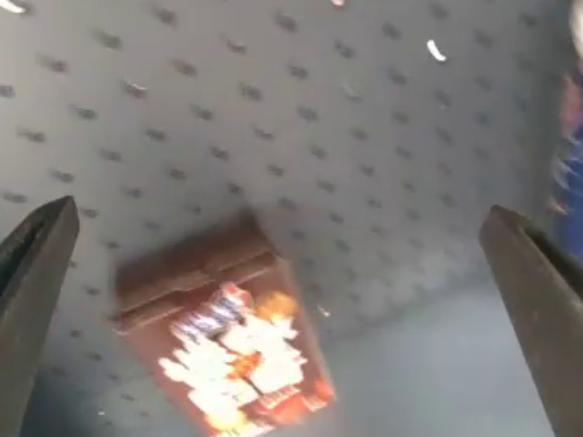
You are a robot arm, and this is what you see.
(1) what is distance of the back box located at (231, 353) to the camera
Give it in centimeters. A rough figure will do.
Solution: Approx. 28 cm
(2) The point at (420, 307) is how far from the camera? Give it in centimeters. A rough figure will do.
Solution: Approx. 40 cm
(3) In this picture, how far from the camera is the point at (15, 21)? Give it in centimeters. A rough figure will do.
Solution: Approx. 20 cm
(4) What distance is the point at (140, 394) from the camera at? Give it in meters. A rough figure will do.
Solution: Approx. 0.35 m
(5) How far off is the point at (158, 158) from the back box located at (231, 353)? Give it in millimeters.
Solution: Approx. 113 mm
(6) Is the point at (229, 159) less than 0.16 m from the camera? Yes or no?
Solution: No
